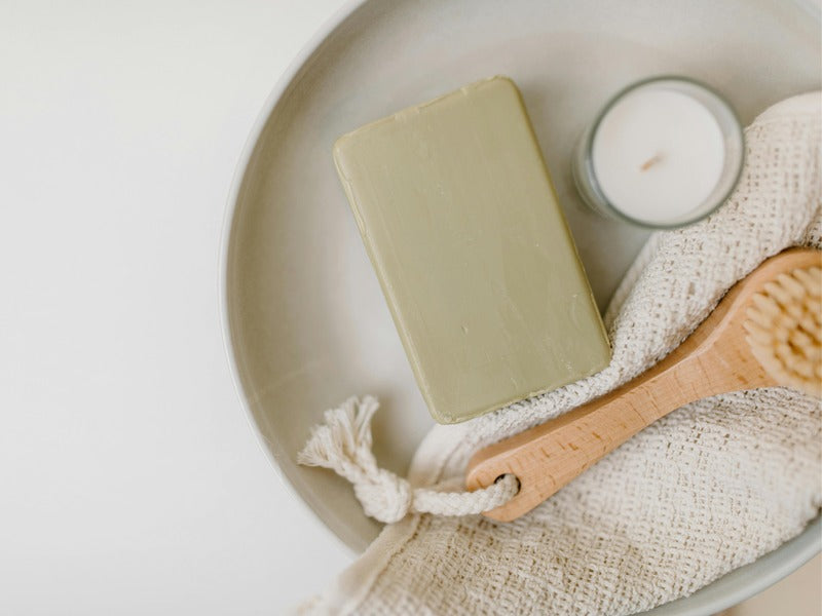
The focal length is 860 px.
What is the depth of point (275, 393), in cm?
29.1
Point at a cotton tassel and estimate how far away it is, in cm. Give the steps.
Location: (381, 483)
Edges: (311, 433), (494, 507)
Apparent size = sqrt((494 - 311)^2 + (507 - 433)^2) = 197 px
Real size: about 6.7 cm
Distance from the camera = focal length * real size / apparent size = 860 * 6.7 / 197 = 29.2 cm
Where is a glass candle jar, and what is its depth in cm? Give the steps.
Location: (661, 153)
Edges: (576, 186), (739, 124)
Apparent size = sqrt((739 - 576)^2 + (186 - 124)^2) = 174 px
Real size: about 5.4 cm
Distance from the camera = focal length * real size / apparent size = 860 * 5.4 / 174 = 26.7 cm
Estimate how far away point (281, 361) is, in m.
0.292
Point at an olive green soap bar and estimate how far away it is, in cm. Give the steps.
Location: (473, 249)
Edges: (420, 105), (525, 394)
Apparent size = sqrt((525 - 420)^2 + (394 - 105)^2) = 307 px
Real size: about 9.6 cm
Distance from the camera = focal length * real size / apparent size = 860 * 9.6 / 307 = 26.9 cm
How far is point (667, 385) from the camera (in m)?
0.284
